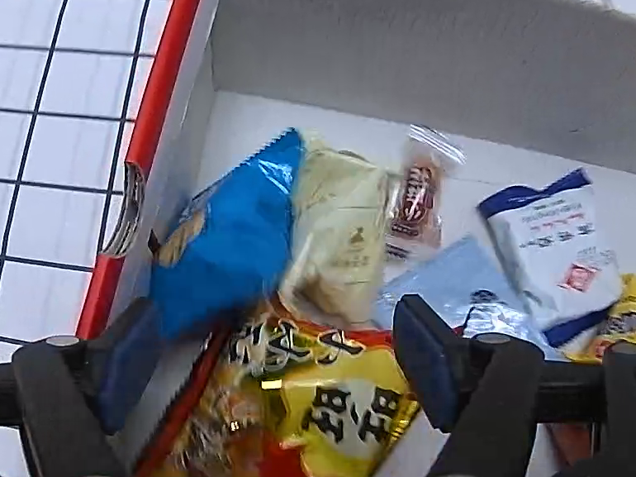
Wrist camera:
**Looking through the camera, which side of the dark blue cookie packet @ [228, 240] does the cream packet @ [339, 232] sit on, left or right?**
right

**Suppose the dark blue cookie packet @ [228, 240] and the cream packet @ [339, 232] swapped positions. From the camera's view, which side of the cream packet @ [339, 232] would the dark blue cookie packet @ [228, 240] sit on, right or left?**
right

